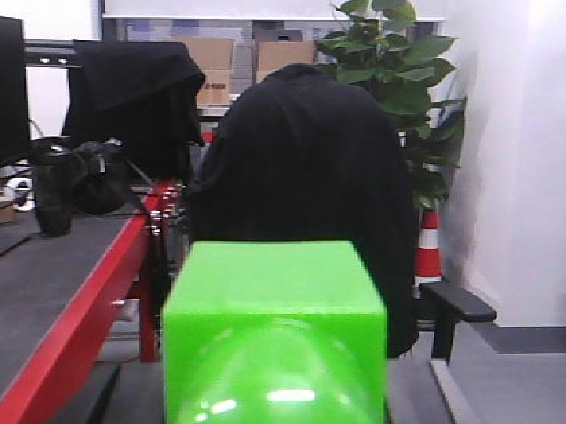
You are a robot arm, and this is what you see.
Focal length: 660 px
What's the depth to the spot at column 77, row 237, in meters? Roughly is fine.
Answer:
1.4 m.
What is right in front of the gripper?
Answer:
A bright green block.
How far does the camera sit from the green block at column 275, row 329, in meters? Roughly is fine.
Answer:
0.1 m.
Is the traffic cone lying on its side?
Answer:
No, it's upright.
What's the z-distance of the spot at column 497, row 252 from the camera, in meters? Roughly is fine.
Answer:
2.6 m.
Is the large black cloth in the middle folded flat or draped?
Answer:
It is draped over something.
